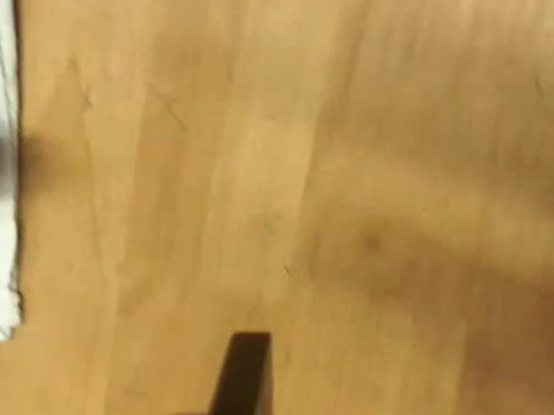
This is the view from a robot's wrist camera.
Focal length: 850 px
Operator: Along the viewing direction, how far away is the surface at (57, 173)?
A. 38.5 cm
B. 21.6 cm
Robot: A
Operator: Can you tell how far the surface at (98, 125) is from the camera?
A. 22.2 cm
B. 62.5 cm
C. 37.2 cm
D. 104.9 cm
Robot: C
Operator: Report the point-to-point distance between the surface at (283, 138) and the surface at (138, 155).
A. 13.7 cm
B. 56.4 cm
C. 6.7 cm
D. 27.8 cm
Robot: C
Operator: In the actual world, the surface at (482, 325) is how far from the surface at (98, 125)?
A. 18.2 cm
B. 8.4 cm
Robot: A
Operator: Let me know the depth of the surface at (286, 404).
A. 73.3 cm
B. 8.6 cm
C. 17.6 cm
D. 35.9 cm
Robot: D
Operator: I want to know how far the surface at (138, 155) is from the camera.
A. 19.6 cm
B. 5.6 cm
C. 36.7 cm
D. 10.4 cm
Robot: C
